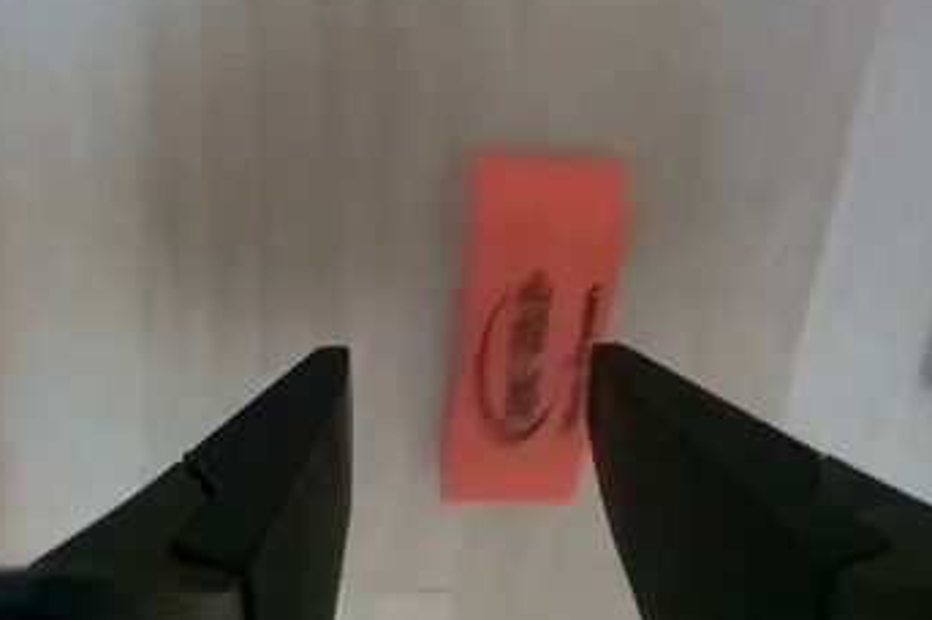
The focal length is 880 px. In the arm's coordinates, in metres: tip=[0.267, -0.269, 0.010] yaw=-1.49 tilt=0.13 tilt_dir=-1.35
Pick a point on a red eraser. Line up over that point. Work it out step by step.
Red eraser: at (533, 327)
Going straight down, the gripper lands at: (441, 323)
Gap right in the image ≈ 0.013 m
Gap up in the image ≈ -0.001 m
Image right, in the arm's axes = (cos(yaw), sin(yaw)) = (cos(-1.49), sin(-1.49)) = (0.081, -0.997)
Image up, in the arm's axes = (-sin(yaw), cos(yaw)) = (0.997, 0.081)
Move = gap right × image right + gap up × image up = 0.013 × (0.081, -0.997) + (-0.001) × (0.997, 0.081) = (0.000, -0.013) m
Goal = tip + move = (0.267, -0.269) + (0.000, -0.013) = (0.267, -0.282) m
Distance to move = √(0.000² + (-0.013)²) = 0.013 m
Lined up before the move (within 0.02 m)? 0.013 < 0.02, so yes
